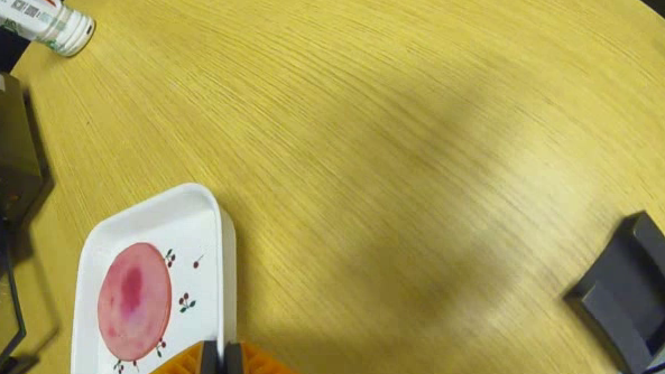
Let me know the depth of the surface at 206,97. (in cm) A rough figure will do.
Somewhere near 24 cm.
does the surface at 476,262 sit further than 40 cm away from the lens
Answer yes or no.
no
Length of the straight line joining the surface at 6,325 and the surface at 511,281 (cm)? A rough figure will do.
My estimate is 37 cm.
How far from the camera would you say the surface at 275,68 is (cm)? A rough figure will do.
That's 23 cm.
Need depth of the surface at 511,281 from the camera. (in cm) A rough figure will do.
I'd estimate 16 cm.
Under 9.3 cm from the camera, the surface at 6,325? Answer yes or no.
no
